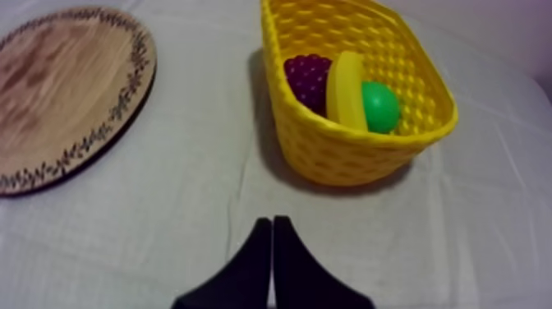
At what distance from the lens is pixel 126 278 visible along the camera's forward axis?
0.228 m

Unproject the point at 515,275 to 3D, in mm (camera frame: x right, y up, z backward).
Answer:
(292, -151, -306)

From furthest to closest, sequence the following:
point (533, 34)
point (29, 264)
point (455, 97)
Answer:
point (533, 34) > point (455, 97) > point (29, 264)

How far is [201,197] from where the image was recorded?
0.933 feet

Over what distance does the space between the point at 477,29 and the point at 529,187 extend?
390 mm

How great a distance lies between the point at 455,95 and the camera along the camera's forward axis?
1.535 ft

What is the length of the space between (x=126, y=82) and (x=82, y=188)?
5.14 inches

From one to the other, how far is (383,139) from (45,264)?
0.998 ft

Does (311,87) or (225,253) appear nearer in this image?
(225,253)

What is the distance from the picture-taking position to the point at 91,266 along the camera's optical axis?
22.4 centimetres

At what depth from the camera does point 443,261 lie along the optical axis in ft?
0.982

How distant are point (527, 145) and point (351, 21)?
395 mm

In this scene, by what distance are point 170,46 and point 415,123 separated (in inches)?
12.47

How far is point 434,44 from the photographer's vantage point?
54.6cm

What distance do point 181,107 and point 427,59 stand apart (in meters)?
0.276

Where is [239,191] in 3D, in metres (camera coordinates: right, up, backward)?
(-0.042, -0.033, -0.296)

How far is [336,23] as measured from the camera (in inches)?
15.00

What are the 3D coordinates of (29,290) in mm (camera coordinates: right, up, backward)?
(-222, -117, -194)

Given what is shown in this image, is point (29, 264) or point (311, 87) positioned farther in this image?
point (311, 87)

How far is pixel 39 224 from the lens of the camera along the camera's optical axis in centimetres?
22.7

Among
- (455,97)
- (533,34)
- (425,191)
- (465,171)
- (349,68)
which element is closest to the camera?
(349,68)

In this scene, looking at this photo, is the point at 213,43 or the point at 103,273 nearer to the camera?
the point at 103,273

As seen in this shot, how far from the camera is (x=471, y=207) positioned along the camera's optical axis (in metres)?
0.348
